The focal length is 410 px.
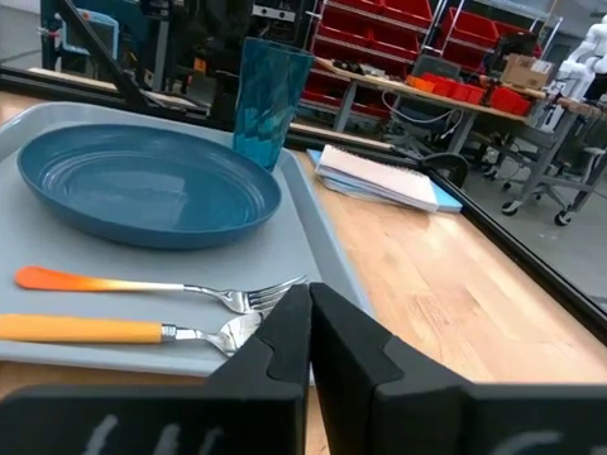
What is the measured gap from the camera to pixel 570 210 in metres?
3.575

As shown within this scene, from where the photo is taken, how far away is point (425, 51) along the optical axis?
3.706 m

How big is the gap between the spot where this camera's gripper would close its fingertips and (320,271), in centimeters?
26.7

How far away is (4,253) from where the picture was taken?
0.905 ft

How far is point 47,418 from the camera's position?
3.4cm

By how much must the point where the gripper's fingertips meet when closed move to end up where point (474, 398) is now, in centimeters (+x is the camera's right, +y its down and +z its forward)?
(1.4, -0.5, -7.3)

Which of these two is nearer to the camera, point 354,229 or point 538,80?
point 354,229

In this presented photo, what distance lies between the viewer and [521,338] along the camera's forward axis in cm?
38.2

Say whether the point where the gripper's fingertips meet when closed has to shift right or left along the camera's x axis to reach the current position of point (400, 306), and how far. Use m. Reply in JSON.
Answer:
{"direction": "right", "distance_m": 0.083}

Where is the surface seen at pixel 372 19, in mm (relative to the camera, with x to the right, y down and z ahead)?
(554, -1697, 3436)

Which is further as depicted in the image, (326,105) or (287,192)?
(326,105)

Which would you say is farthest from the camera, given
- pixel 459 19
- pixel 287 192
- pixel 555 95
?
pixel 459 19

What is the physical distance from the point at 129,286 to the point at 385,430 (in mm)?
259

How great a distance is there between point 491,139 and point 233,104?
11.710 ft

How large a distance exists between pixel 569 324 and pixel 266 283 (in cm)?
31.0

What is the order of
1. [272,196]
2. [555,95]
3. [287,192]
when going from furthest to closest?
[555,95] > [287,192] > [272,196]

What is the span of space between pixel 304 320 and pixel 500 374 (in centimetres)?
30.3

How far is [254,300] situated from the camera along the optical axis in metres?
0.310

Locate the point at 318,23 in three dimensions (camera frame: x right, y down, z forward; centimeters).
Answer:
(11.0, -164.6, 335.6)

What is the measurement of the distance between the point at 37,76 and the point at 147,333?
55.7 cm

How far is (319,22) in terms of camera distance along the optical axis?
3366 mm

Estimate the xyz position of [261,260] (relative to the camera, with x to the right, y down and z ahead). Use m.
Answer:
(-0.038, 0.030, 0.365)

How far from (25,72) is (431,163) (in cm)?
67.8

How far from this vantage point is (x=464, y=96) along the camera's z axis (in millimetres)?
3144

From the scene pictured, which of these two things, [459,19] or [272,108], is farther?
[459,19]

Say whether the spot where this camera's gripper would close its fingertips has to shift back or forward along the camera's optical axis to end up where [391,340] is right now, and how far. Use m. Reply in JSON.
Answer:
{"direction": "back", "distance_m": 0.035}

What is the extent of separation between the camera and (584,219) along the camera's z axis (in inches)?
150.34
